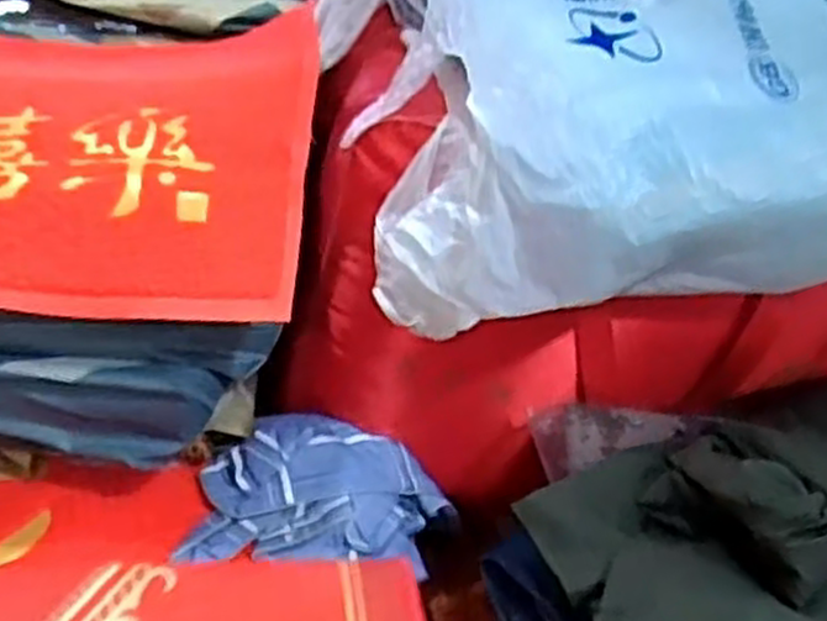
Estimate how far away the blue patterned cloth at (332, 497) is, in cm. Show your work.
Opposite edges: (199, 484), (452, 504)
Actual size: about 23.4 cm
Size in the image = sqrt((452 - 199)^2 + (504 - 484)^2) = 254 px
Focal length: about 950 px
Distance from the camera = focal length * actual size / size in the image = 950 * 23.4 / 254 = 87.5 cm
